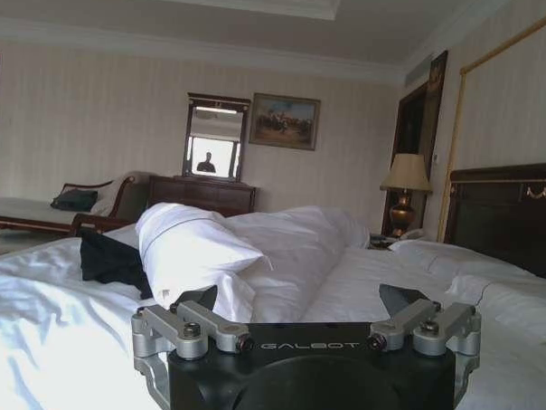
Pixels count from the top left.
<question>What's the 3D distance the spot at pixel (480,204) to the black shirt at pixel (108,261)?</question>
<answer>approx. 2.11 m</answer>
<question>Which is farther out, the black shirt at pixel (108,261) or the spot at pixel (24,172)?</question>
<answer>the spot at pixel (24,172)</answer>
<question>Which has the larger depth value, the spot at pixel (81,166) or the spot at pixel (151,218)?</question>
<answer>the spot at pixel (81,166)</answer>
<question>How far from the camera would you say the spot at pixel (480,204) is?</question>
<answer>approx. 2.17 m</answer>
